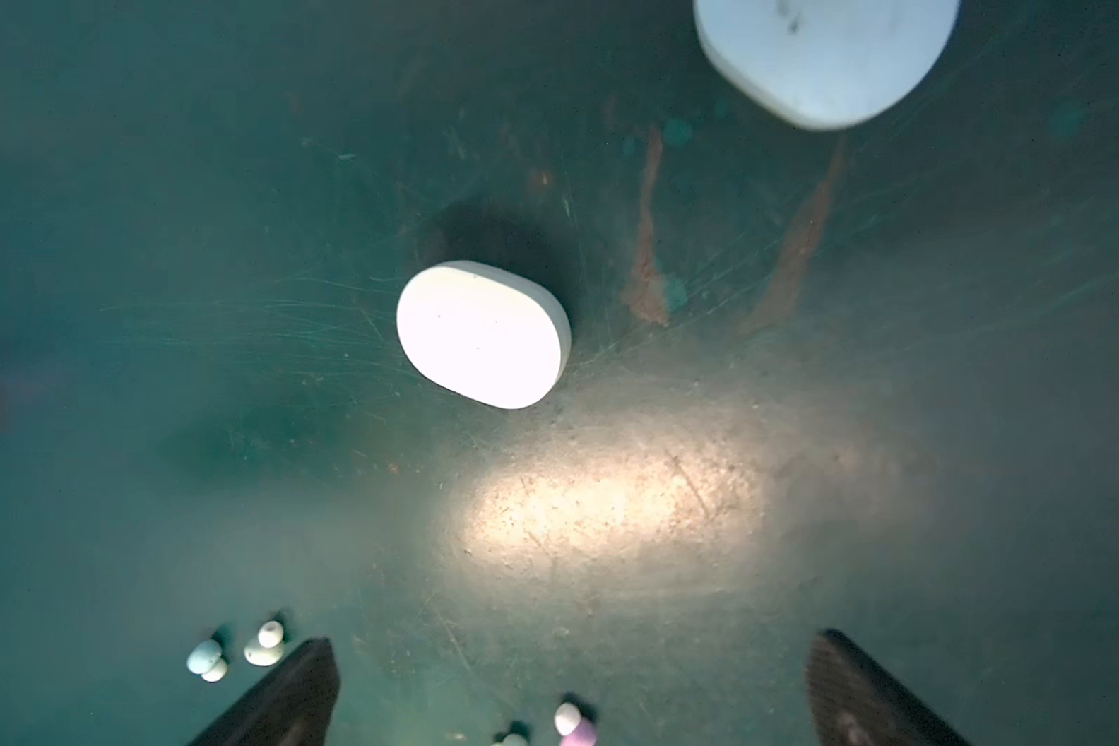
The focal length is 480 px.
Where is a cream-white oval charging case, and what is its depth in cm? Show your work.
Position in the image: (484, 330)
Endpoints: (400, 299), (564, 365)
Size in pixels = √((564 - 400)² + (365 - 299)²) = 177 px
True size ≈ 6.0 cm
Depth = focal length · true size / size in pixels = 480 · 6.0 / 177 = 16.3 cm
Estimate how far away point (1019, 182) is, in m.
0.129
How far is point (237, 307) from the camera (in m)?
0.209
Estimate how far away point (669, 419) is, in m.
0.177
